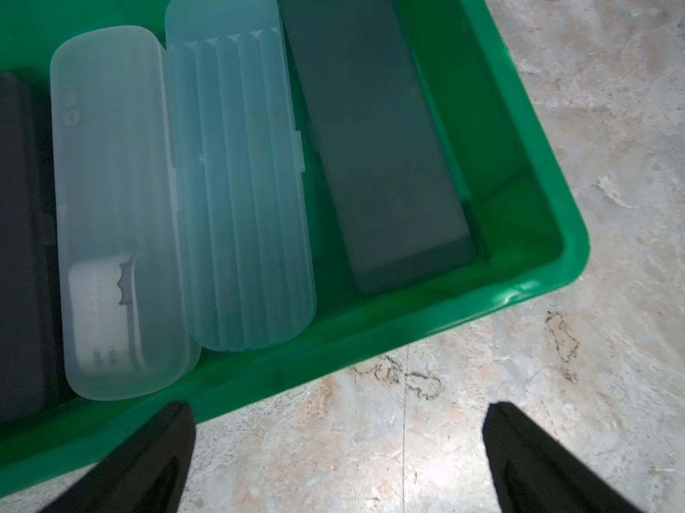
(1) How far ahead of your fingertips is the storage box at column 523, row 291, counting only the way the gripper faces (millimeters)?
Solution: ~46 millimetres.
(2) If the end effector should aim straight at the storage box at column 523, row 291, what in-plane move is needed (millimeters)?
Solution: Right: 79 millimetres / up: 10 millimetres.
